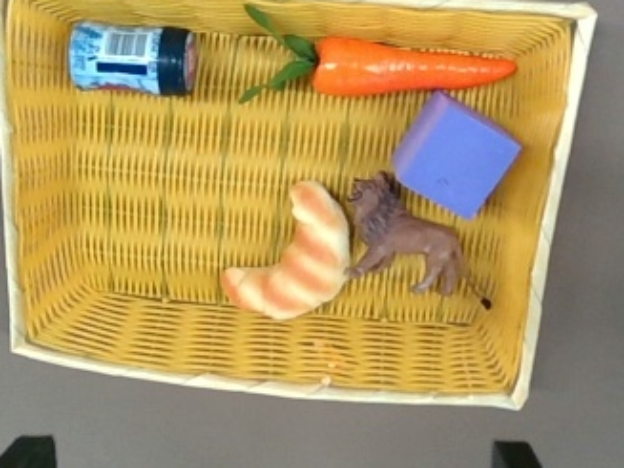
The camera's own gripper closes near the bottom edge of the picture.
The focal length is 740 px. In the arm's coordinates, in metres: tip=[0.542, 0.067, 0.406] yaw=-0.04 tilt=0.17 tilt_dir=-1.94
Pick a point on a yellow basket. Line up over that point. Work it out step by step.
Yellow basket: pixel (138, 193)
Going straight down, the gripper lands at: (339, 120)
Gap right in the picture ≈ -0.158 m
Gap up in the picture ≈ -0.056 m
Picture right, in the arm's axes = (cos(yaw), sin(yaw)) = (cos(-0.04), sin(-0.04)) = (0.999, -0.040)
Picture up, in the arm's axes = (-sin(yaw), cos(yaw)) = (0.040, 0.999)
Move = gap right × picture right + gap up × picture up = -0.158 × (0.999, -0.040) + (-0.056) × (0.040, 0.999) = (-0.160, -0.050) m
New position = tip + move = (0.542, 0.067) + (-0.160, -0.050) = (0.382, 0.017) m
Length of the move = √((-0.160)² + (-0.050)²) = 0.168 m
Already lined up (within 0.02 m)? 0.168 ≥ 0.02, so no
